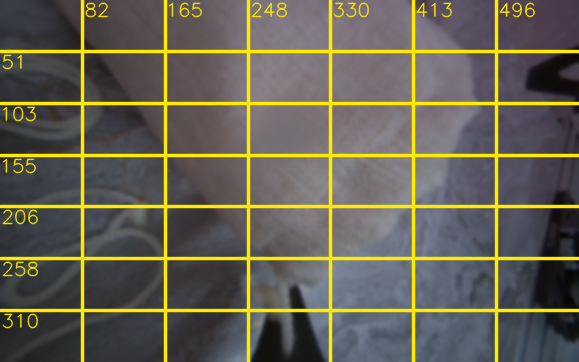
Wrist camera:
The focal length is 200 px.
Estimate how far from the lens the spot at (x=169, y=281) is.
It's roughly 0.102 m from the lens.

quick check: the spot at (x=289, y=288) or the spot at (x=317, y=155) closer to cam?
The spot at (x=317, y=155) is nearer.

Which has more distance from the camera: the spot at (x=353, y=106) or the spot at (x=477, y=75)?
Looks like the spot at (x=477, y=75).

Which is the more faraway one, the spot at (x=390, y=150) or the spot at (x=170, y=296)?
The spot at (x=170, y=296) is further.

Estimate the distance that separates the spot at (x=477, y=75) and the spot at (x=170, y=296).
About 0.419 m apart.

